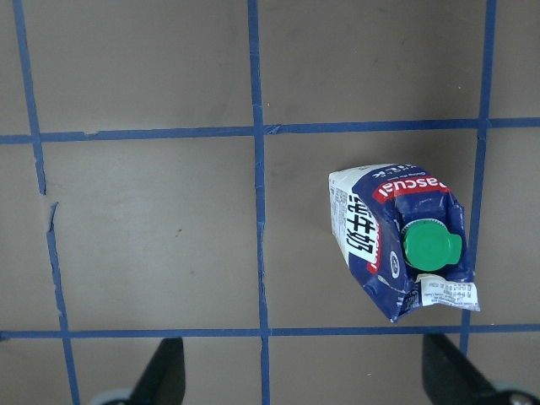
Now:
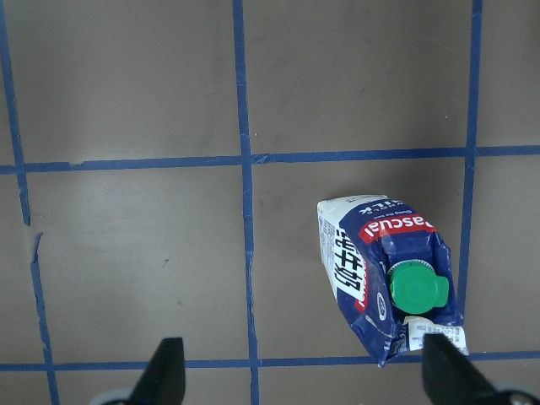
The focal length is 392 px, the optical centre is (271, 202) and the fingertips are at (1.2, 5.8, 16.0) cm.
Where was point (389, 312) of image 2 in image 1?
[402, 269]
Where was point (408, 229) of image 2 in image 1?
[422, 190]
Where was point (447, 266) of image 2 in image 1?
[460, 224]
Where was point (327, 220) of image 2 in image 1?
[340, 188]
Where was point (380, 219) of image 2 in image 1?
[394, 181]
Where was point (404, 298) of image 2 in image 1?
[418, 255]
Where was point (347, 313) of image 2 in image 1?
[359, 275]
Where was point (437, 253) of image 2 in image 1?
[450, 212]
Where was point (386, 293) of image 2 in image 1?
[399, 250]
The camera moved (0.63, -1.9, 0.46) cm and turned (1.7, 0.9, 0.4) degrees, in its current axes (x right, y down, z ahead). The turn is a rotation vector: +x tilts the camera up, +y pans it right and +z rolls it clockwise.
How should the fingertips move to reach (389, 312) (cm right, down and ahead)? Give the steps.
Same point in image 1: (402, 269)
Lens distortion: small
Without the rotation = (402, 269) rotated by (-1.7, -0.9, -0.4) degrees = (396, 280)
Disparity in y = 280 − 312 = -32 px
Pixels from centre = 280 − 202 = 78 px
Depth = (focal length × move down − pixels from centre × move ahead) / disparity = (392 × (-1.9) − 78 × 0.46) / (-32) = (-744.8 − 35.88) / (-32) = -780.68 / (-32) = 24.4 cm
Right of the camera = (x − centre x) × depth / focal length = (389 − 271) × 24.4 / 392 = 7.3 cm
Down from the camera = (y − centre y) × depth / focal length = (312 − 202) × 24.4 / 392 = 6.8 cm
From the fingertips = (right, down, depth) − fingertips = (7.3, 6.8, 24.4) − (1.2, 5.8, 16.0) = (6.1, 1.0, 8.4) cm
Between the fingers? no
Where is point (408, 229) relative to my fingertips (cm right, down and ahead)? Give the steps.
Same point in image 1: (422, 190)
Lens distortion: small
Without the rotation = (422, 190) rotated by (-1.7, -0.9, -0.4) degrees = (415, 201)
Disparity in y = 201 − 229 = -28 px
Pixels from centre = 201 − 202 = -1 px
Depth = (focal length × move down − pixels from centre × move ahead) / disparity = (392 × (-1.9) − (-1) × 0.46) / (-28) = (-744.8 − (-0.46)) / (-28) = -744.34 / (-28) = 26.6 cm
Right of the camera = (x − centre x) × depth / focal length = (408 − 271) × 26.6 / 392 = 9.3 cm
Down from the camera = (y − centre y) × depth / focal length = (229 − 202) × 26.6 / 392 = 1.8 cm
From the fingertips = (right, down, depth) − fingertips = (9.3, 1.8, 26.6) − (1.2, 5.8, 16.0) = (8.1, -4.0, 10.6) cm
Between the fingers? no
